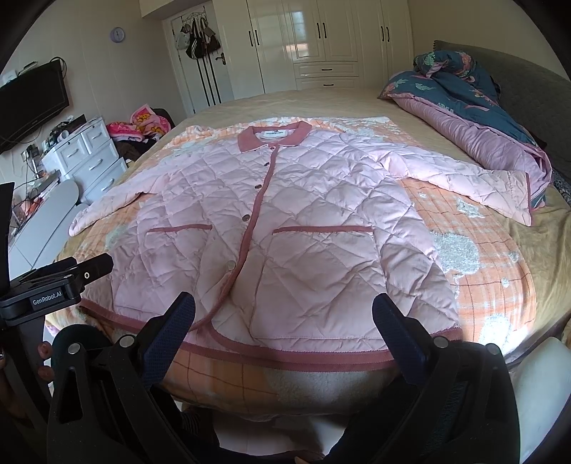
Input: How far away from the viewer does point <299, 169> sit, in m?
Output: 0.451 metres.
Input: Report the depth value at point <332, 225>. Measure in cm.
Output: Close to 30.5 centimetres.
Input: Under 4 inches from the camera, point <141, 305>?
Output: no
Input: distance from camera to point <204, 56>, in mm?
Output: Maybe 2207 millimetres.
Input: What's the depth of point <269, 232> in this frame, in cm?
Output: It's 31.7 centimetres away.
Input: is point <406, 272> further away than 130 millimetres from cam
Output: yes
